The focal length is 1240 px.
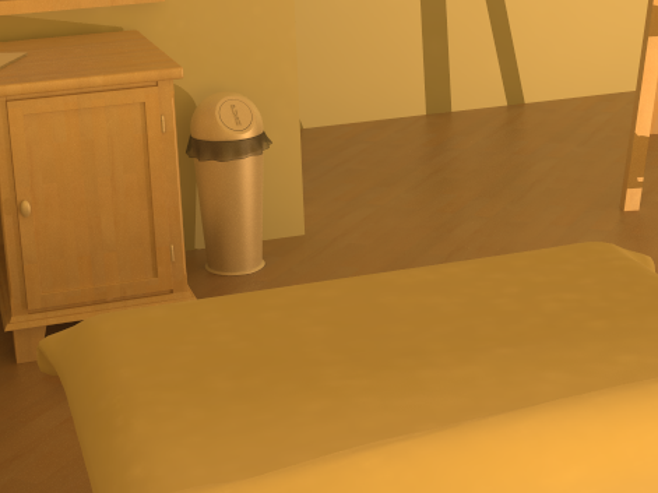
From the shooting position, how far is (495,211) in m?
4.18

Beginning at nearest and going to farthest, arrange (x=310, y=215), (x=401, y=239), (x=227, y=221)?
1. (x=227, y=221)
2. (x=401, y=239)
3. (x=310, y=215)

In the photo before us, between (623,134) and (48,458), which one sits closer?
(48,458)

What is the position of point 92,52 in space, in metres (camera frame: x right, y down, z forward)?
(-0.63, -0.52, 3.26)

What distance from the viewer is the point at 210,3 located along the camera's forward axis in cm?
369

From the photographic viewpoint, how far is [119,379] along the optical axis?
2022 millimetres

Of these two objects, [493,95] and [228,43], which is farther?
[493,95]

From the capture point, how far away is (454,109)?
5605 mm

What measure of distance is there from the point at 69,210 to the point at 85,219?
5 cm

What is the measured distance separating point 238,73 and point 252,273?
0.62m

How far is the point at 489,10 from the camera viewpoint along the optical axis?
5514mm

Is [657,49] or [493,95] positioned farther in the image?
[493,95]

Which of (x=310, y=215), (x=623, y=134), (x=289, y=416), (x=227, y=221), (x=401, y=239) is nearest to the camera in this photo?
(x=289, y=416)

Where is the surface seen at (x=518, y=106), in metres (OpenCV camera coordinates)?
(0.86, -0.64, 5.64)

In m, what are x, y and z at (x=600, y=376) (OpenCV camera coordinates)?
(0.42, 0.20, 1.97)

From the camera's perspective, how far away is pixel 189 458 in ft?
5.79

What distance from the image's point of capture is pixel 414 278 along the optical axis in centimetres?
240

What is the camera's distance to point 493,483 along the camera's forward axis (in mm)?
1634

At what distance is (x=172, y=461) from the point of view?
176 centimetres

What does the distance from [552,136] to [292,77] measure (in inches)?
64.3

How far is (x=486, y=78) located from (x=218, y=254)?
233cm

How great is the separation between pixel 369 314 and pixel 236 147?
1395 millimetres

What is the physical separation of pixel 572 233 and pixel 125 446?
2.38 m
